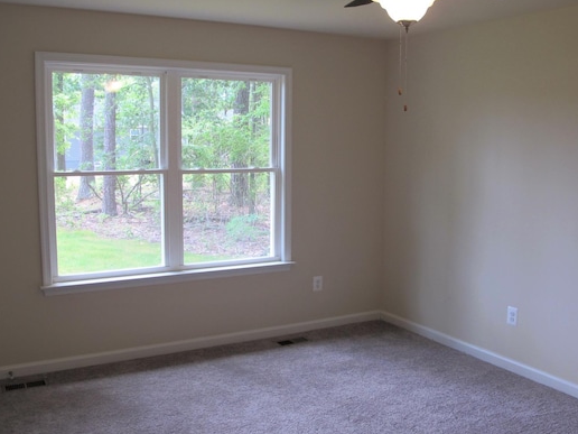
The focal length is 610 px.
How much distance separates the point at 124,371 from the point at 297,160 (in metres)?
1.92

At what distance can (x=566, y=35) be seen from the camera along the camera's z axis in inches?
138

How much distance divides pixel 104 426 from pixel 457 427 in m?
1.84

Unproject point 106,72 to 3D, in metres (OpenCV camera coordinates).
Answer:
(-1.18, -0.94, 3.96)

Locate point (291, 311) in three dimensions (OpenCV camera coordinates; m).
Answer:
(0.02, 0.73, 4.74)

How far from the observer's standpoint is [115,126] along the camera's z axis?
4.04 m

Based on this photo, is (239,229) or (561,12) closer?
(561,12)

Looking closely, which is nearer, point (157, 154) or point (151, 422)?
point (151, 422)

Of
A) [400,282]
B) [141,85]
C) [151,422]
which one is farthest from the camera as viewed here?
[400,282]

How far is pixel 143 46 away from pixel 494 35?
229cm

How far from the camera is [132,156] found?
13.5 ft

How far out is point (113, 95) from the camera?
4.01 metres

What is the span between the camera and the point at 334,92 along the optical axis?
470 cm

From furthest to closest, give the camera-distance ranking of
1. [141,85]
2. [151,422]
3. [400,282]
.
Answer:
[400,282], [141,85], [151,422]

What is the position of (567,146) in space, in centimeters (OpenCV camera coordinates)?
(164, -42, 355)

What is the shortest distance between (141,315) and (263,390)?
3.50 ft

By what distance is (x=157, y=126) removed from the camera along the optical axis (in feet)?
13.7

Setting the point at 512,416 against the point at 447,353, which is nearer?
the point at 512,416

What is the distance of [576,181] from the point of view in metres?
3.51

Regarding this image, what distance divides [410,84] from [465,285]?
61.9 inches

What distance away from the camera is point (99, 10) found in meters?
3.79

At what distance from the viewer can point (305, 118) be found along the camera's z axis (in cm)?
460

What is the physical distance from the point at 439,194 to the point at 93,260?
2.48 m
